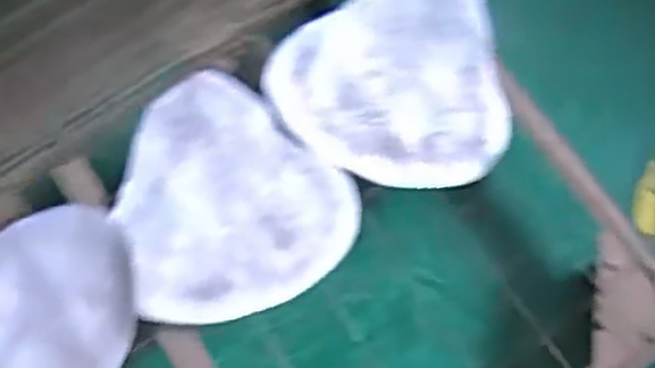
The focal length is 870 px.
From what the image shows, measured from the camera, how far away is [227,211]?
120.6cm

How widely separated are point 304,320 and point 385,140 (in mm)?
275

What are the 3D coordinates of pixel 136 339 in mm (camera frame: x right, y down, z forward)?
(-250, 203, 1161)

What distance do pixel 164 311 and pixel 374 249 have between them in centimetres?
29.8

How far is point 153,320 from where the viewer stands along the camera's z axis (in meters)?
1.15

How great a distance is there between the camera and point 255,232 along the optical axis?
1199 mm

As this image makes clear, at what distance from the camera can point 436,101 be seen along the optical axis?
4.113 feet

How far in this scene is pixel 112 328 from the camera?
1174mm

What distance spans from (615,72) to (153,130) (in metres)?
0.79

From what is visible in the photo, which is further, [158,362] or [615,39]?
[615,39]

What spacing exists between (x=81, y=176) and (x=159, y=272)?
177 mm

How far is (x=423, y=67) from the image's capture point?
126.6 centimetres

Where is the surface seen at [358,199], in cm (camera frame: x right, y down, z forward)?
(4.3, 2.1, 120.6)

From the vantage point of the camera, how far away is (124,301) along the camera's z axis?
117.2 cm

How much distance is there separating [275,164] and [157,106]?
0.19 meters

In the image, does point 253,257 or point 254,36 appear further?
point 254,36

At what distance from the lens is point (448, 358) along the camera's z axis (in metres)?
1.24

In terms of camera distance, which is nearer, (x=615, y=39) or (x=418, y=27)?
(x=418, y=27)

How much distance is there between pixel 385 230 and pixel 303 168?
5.68 inches

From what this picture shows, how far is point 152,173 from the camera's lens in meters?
1.21

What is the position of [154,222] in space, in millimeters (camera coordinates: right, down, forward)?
(-232, 51, 1189)
